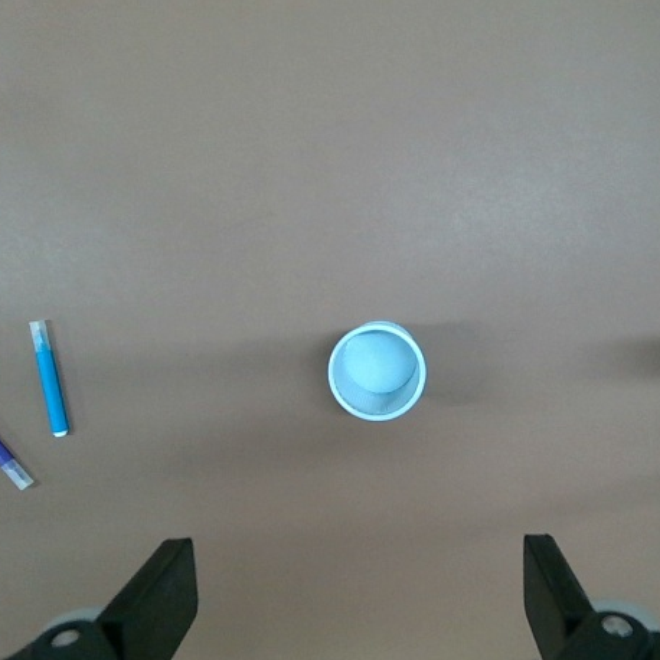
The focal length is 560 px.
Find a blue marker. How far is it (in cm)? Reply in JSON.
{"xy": [39, 329], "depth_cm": 61.5}
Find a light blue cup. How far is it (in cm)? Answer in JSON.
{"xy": [375, 362], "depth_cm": 60.3}
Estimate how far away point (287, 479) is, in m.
0.632
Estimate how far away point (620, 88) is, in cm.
56.2
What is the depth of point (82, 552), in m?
0.654
